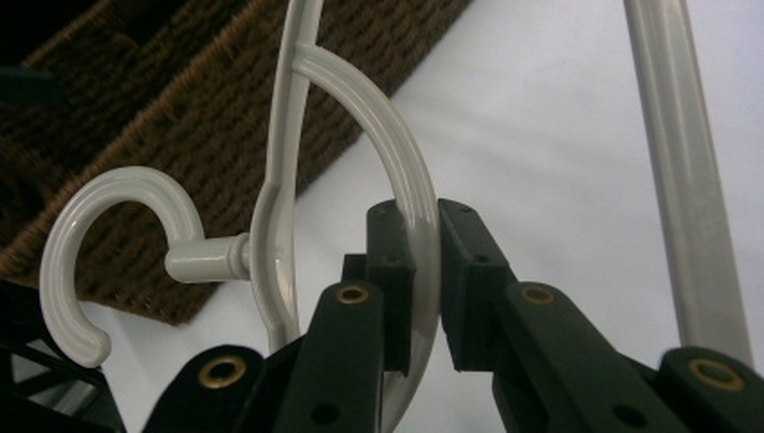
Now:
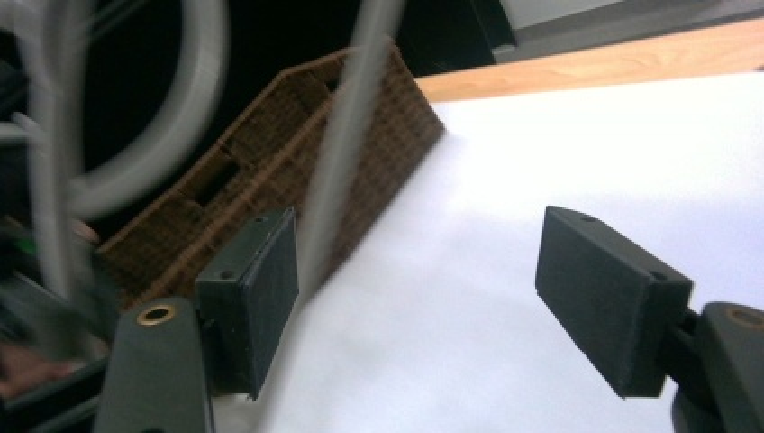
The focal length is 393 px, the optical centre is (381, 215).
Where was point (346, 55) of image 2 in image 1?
out of view
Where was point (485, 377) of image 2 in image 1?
hidden
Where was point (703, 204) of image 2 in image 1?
out of view
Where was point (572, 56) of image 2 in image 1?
out of view
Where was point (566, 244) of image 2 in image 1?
on the gripper
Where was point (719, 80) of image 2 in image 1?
out of view
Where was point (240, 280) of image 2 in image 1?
on the gripper
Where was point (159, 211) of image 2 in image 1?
[73, 45]
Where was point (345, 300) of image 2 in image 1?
[352, 198]
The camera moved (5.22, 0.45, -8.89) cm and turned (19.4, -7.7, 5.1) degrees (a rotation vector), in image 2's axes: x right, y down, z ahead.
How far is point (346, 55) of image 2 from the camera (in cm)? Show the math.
In image 1: out of view, so can't triangulate
Estimated depth ~ 44.8 cm
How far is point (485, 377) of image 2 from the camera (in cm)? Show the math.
In image 1: hidden, so can't triangulate
Estimated depth ~ 23.8 cm
